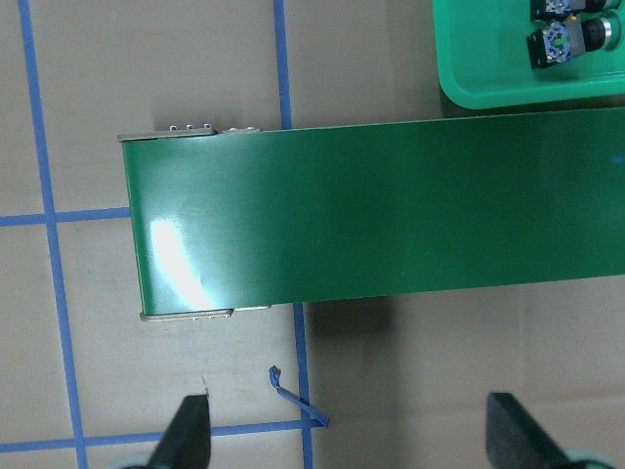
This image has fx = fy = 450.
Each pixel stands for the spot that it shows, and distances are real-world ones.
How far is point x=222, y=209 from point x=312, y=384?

about 219mm

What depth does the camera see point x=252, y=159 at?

about 380mm

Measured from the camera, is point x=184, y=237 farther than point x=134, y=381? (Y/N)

N

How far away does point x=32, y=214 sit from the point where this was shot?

about 446mm

